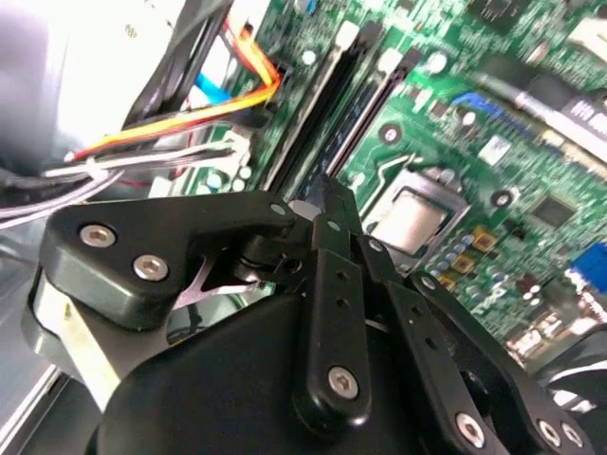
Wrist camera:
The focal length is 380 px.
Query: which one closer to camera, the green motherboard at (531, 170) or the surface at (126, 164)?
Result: the surface at (126, 164)
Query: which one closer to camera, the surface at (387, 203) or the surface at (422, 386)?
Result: the surface at (422, 386)
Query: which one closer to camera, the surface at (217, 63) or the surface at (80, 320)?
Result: the surface at (80, 320)
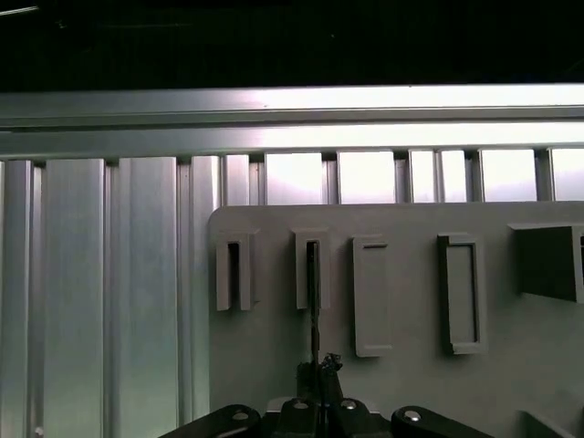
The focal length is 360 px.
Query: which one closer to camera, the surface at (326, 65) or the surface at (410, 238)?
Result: the surface at (410, 238)
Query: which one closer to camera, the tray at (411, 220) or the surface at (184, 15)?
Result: the tray at (411, 220)
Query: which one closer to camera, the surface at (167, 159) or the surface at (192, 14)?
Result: the surface at (167, 159)
